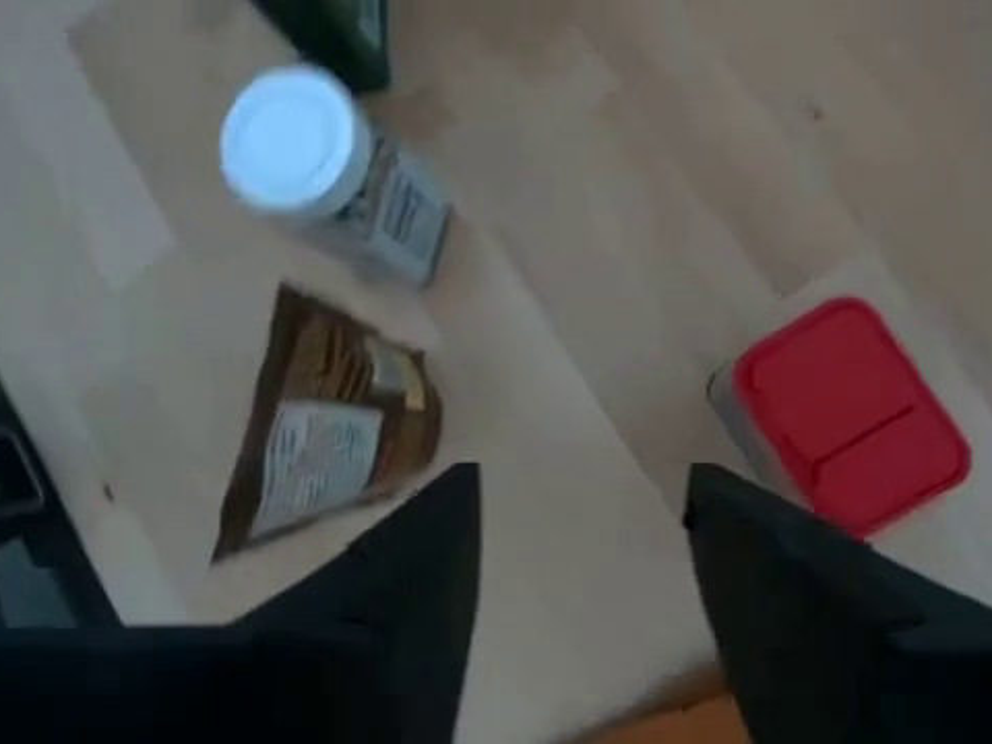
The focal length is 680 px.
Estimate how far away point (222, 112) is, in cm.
33.2
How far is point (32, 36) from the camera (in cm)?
35.3
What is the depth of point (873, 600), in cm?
6.3
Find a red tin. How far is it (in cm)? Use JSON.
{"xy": [850, 414], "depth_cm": 20.1}
